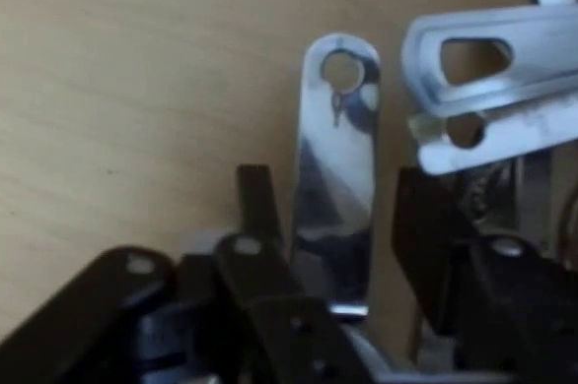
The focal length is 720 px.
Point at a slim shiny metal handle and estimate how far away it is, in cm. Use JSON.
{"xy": [333, 199], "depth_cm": 16.3}
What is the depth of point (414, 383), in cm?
9.5
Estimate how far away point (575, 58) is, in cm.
14.4
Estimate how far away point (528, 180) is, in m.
0.177
